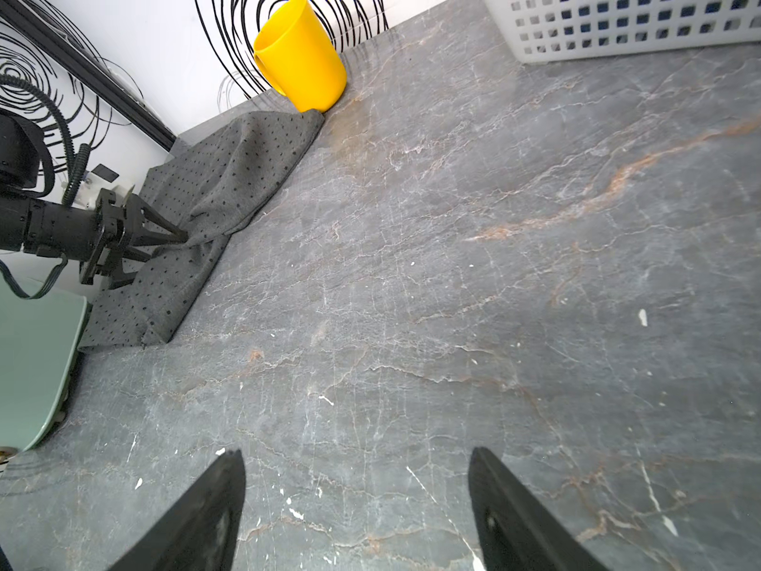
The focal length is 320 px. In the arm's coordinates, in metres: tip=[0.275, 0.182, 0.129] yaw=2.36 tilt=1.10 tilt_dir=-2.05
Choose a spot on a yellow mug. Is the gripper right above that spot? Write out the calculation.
Yellow mug: at (295, 56)
Going straight down, the gripper lands at: (462, 482)
Gap right in the image: about -0.105 m
Gap up in the image: about 0.401 m
Image right, in the arm's axes = (cos(yaw), sin(yaw)) = (cos(2.36), sin(2.36)) = (-0.710, 0.704)
Image up, in the arm's axes = (-sin(yaw), cos(yaw)) = (-0.704, -0.710)
Move = gap right * image right + gap up * image up = -0.105 * (-0.710, 0.704) + 0.401 * (-0.704, -0.710) = (-0.208, -0.359) m
Target = tip + move = (0.275, 0.182) + (-0.208, -0.359) = (0.067, -0.177) m
Distance to move = sqrt((-0.208)^2 + (-0.359)^2) = 0.415 m
Lined up (within 0.02 m)? 0.415 >= 0.02, so no
